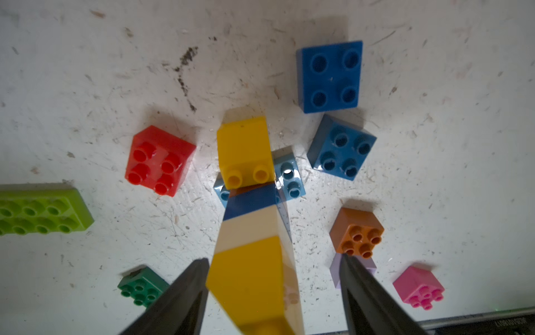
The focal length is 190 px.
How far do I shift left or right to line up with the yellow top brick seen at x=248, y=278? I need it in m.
left by 0.009 metres
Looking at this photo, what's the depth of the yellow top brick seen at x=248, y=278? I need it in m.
0.070 metres
